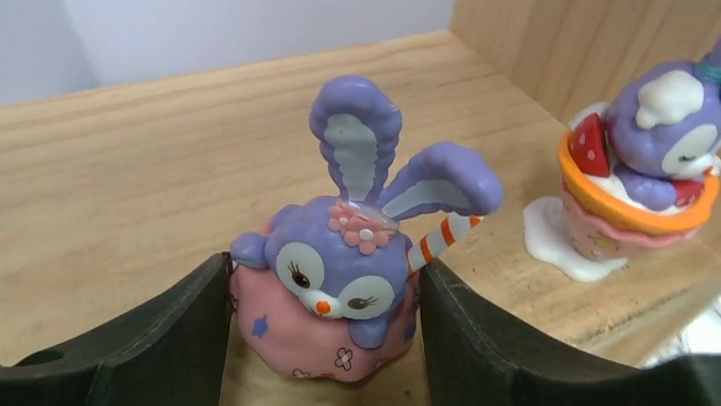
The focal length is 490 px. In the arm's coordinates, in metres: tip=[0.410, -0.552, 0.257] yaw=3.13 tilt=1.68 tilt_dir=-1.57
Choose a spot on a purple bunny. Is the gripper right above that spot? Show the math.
Purple bunny: pixel (338, 250)
Where the gripper would land: (326, 299)
Error right in the image ≈ 0.002 m
Error up in the image ≈ -0.025 m, after correcting for the viewing angle (in raw pixels, the point is above the landing spot)
Image right, in the arm's axes = (cos(yaw), sin(yaw)) = (cos(3.13), sin(3.13)) = (-1.000, 0.012)
Image up, in the arm's axes = (-sin(yaw), cos(yaw)) = (-0.012, -1.000)
Move = error right * image right + error up * image up = 0.002 * (-1.000, 0.012) + (-0.025) * (-0.012, -1.000) = (-0.002, 0.025) m
Goal = tip + move = (0.410, -0.552) + (-0.002, 0.025) = (0.408, -0.527) m
Length of the move = sqrt((-0.002)^2 + 0.025^2) = 0.025 m
Lined up (within 0.02 m)? 0.025 >= 0.02, so no
